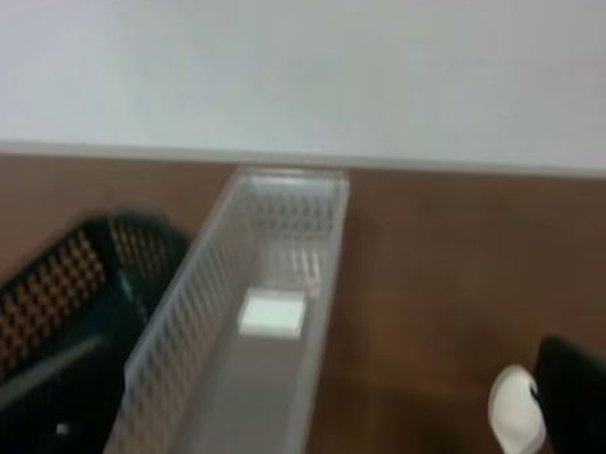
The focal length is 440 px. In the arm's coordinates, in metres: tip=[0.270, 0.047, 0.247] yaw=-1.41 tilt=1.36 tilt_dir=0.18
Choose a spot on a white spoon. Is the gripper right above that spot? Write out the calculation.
White spoon: pixel (515, 411)
Spot straight below the gripper: below the picture
Gap right in the picture ~ 0.130 m
Gap up in the picture ~ 0.125 m
Picture right, in the arm's axes = (cos(yaw), sin(yaw)) = (cos(-1.41), sin(-1.41)) = (0.160, -0.987)
Picture up, in the arm's axes = (-sin(yaw), cos(yaw)) = (0.987, 0.160)
Move = gap right * picture right + gap up * picture up = 0.130 * (0.160, -0.987) + 0.125 * (0.987, 0.160) = (0.144, -0.108) m
Target = tip + move = (0.270, 0.047) + (0.144, -0.108) = (0.414, -0.061) m
Length of the move = sqrt(0.144**2 + (-0.108)**2) = 0.180 m
Lined up (within 0.02 m)? 0.180 >= 0.02, so no
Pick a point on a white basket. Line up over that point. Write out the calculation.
White basket: pixel (220, 382)
Spot straight below the gripper: below the picture
Gap right in the picture ~ -0.108 m
Gap up in the picture ~ 0.155 m
Picture right, in the arm's axes = (cos(yaw), sin(yaw)) = (cos(-1.41), sin(-1.41)) = (0.160, -0.987)
Picture up, in the arm's axes = (-sin(yaw), cos(yaw)) = (0.987, 0.160)
Move = gap right * picture right + gap up * picture up = -0.108 * (0.160, -0.987) + 0.155 * (0.987, 0.160) = (0.136, 0.131) m
Target = tip + move = (0.270, 0.047) + (0.136, 0.131) = (0.406, 0.178) m
Length of the move = sqrt(0.136**2 + 0.131**2) = 0.189 m
Lined up before moving (within 0.02 m)? 0.189 >= 0.02, so no
